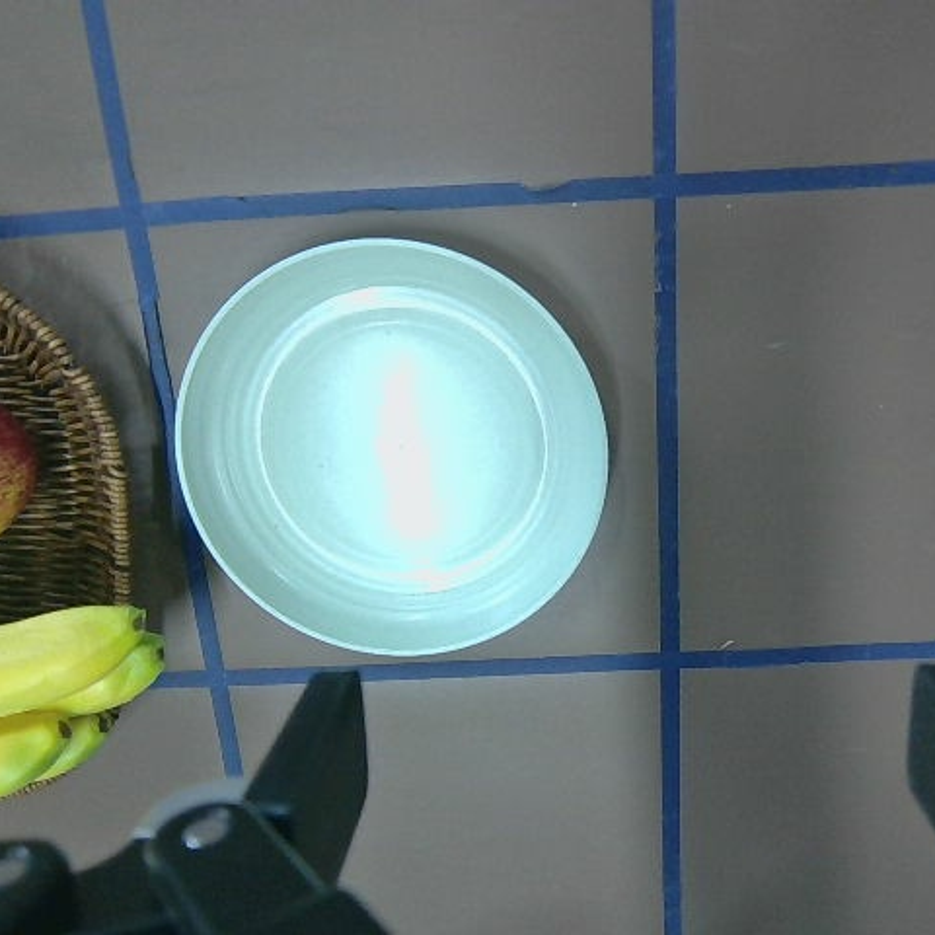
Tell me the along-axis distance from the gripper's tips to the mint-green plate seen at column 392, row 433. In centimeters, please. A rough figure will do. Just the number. 27
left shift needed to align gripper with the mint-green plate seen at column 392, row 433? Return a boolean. True
